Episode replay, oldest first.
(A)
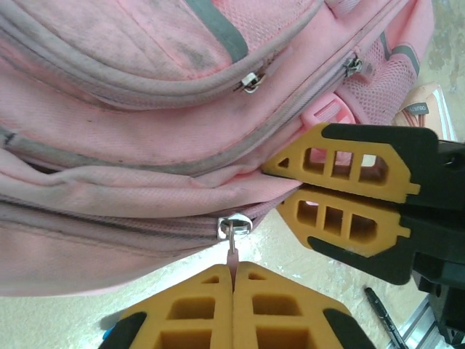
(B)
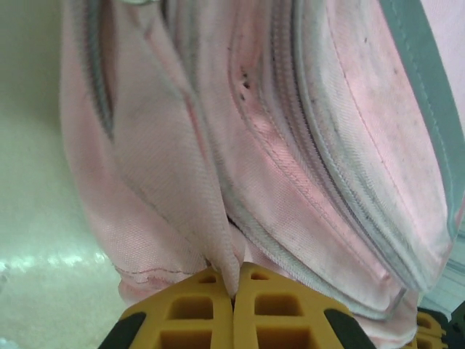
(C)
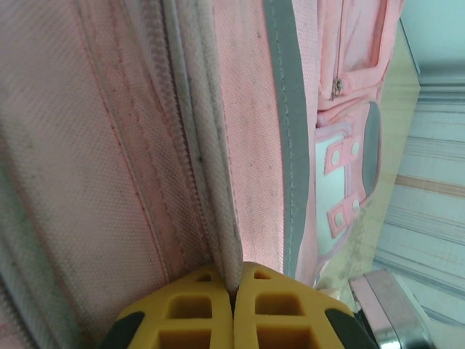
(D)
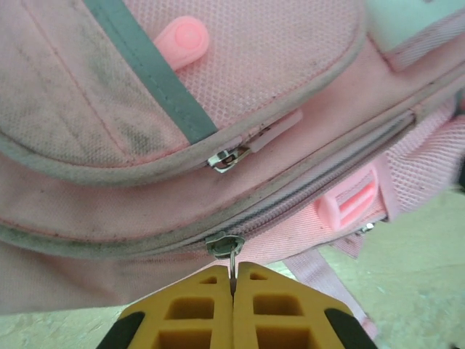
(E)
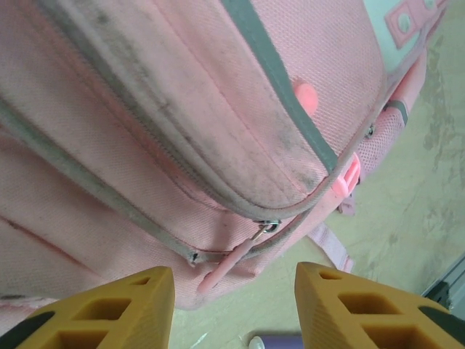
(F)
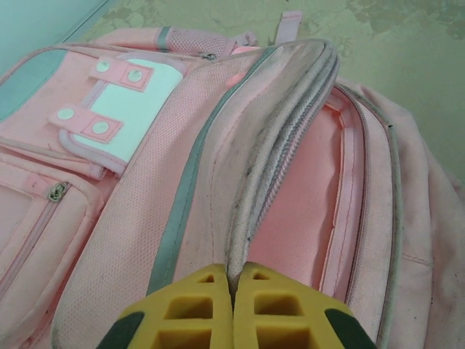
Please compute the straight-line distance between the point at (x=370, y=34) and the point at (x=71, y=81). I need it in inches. Around 13.4 inches.
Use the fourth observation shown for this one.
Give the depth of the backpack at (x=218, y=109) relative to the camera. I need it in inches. The depth is 3.6 inches.
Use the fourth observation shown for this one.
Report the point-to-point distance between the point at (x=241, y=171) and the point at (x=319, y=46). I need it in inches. Just about 2.1 inches.
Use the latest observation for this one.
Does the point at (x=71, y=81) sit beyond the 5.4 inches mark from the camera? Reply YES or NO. YES
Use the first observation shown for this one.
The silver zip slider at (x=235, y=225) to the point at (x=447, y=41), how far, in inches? I'd say 16.2 inches.
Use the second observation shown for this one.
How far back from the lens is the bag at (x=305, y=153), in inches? I'd estimate 4.8 inches.
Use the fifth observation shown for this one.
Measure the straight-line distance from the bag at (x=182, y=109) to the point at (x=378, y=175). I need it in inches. My estimate is 12.6 inches.
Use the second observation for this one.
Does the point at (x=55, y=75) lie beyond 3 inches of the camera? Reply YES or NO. YES
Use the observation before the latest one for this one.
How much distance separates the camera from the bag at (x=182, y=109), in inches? About 3.4 inches.
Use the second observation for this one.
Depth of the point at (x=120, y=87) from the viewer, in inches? It's roughly 3.4 inches from the lens.
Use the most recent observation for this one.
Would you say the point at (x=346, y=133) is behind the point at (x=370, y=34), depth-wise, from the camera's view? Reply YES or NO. NO
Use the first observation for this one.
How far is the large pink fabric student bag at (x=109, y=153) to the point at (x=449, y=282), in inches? It's about 4.6 inches.
